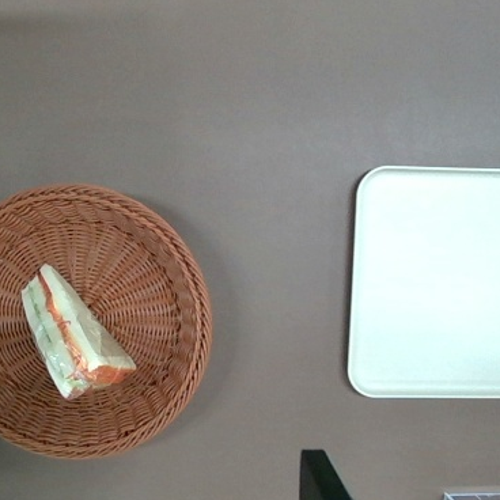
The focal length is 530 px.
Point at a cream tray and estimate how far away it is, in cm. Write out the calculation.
Position in the image: (496, 284)
Opposite edges: (496, 397), (498, 169)
Size in the image = sqrt((498 - 496)**2 + (397 - 169)**2) = 228 px
Actual size ~ 26.7 cm
Depth = focal length * actual size / size in the image = 530 * 26.7 / 228 = 62.1 cm
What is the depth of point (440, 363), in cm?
61.7
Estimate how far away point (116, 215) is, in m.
0.559
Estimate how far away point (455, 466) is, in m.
0.634
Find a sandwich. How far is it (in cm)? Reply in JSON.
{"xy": [69, 336], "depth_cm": 50.6}
